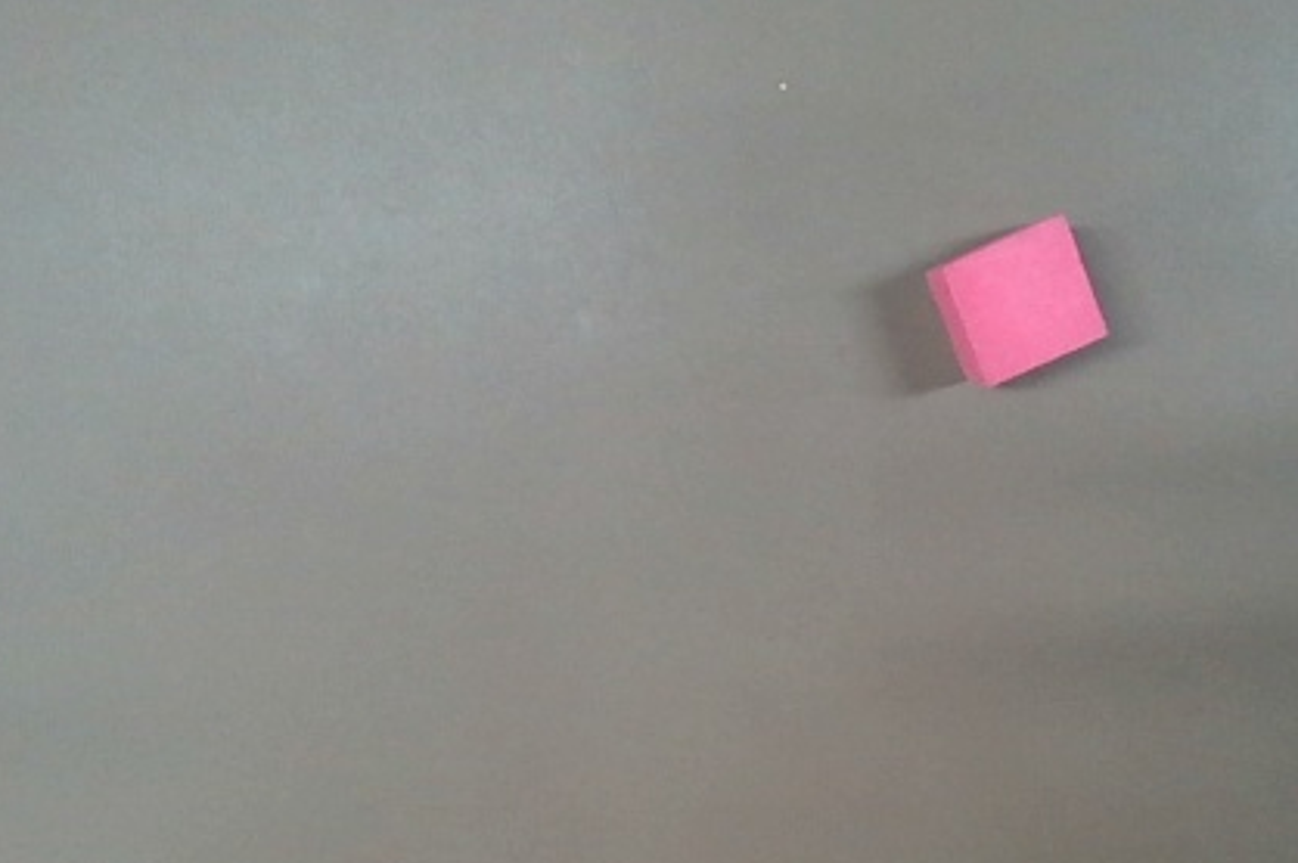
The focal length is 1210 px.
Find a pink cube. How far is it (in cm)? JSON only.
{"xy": [1020, 305], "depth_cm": 55.0}
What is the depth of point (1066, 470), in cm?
62.3
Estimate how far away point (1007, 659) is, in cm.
64.8
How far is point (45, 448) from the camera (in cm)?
64.9
